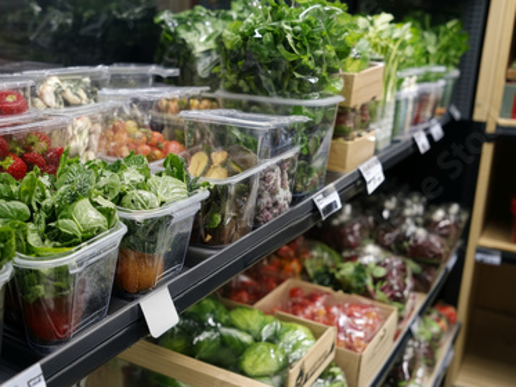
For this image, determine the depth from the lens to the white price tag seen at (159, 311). 96.3 centimeters
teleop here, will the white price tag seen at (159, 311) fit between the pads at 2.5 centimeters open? no
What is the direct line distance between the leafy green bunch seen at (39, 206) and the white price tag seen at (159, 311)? 16.9 centimeters
